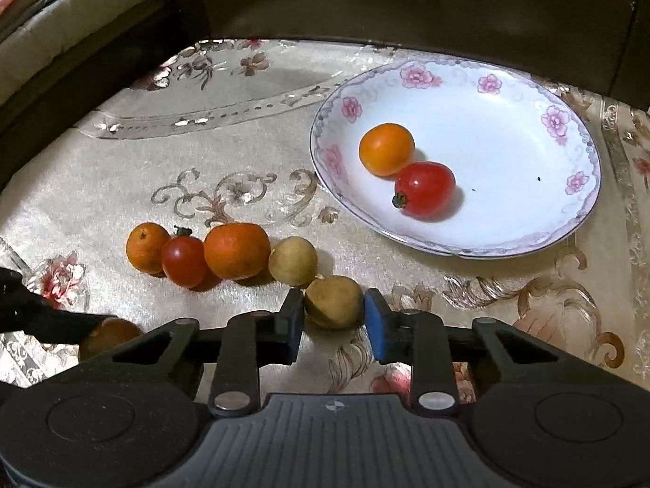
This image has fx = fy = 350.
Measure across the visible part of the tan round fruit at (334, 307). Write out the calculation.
Physical size ~ 2.3 cm
Edges: (334, 275), (334, 330)
Size in pixels = 330 - 275 = 55 px
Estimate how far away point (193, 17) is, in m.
0.355
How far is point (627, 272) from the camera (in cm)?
14.7
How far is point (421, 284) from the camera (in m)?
0.167
